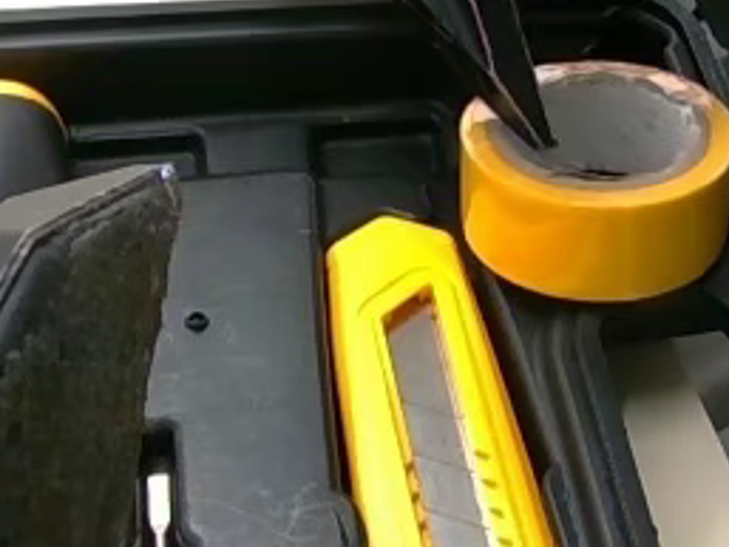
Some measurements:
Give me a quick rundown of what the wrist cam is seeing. It's a close-up of a black molded tool case holding a yellow snap-off utility knife, with a roll of yellow tape at the upper right. Dark, pointed gripper fingers come in from the left and the top, the top one reaching into the tape roll. Parts of other items show at the edges, including a black and yellow one on the left.
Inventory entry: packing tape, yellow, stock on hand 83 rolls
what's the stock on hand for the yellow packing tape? The entry lists 83 rolls on hand.
Give the depth of the surface at (78, 299) relative to the camera. [inches] Return JSON. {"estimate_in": 3.1}
Give me the range from the camera to the yellow tape roll at pixel (588, 185). [inches] Return JSON. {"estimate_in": 7.6}
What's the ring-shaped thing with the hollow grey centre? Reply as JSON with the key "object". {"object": "roll of tape"}
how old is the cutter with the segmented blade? Can't tell from the photo.
Which of the surface at (523, 525) and the surface at (72, 100) is at the greater distance from the camera? Return JSON. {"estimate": "surface at (72, 100)"}
